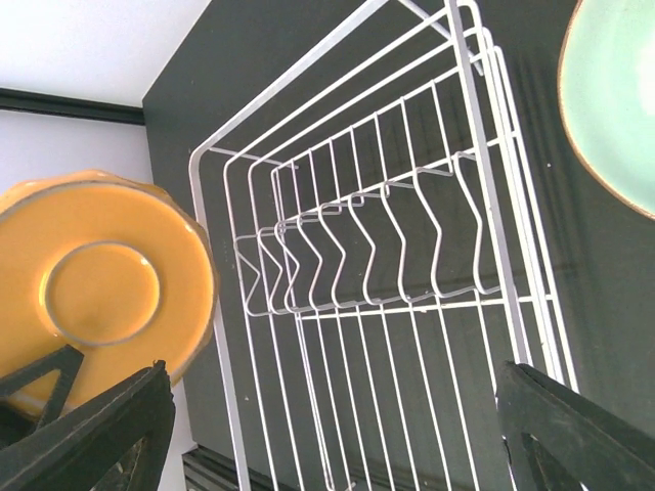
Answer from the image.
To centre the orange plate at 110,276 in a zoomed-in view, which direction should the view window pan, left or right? left
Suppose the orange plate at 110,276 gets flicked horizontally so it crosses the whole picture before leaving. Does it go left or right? right
